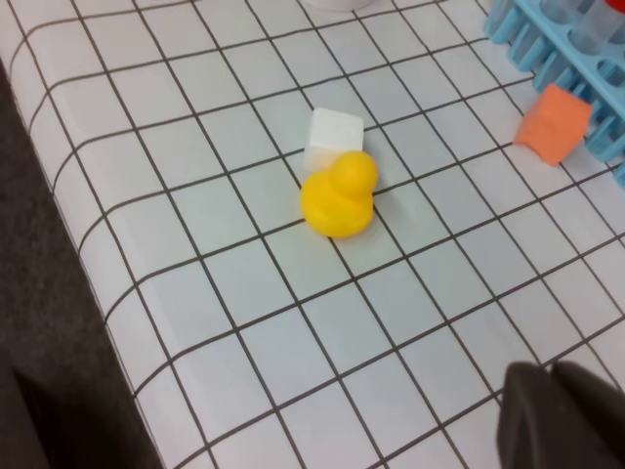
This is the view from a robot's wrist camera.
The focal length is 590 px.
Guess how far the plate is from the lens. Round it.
Not in view
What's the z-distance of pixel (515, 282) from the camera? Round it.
About 38 cm
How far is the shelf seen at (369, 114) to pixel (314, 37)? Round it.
Shelf not visible
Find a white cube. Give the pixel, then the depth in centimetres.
(332, 137), 36 cm
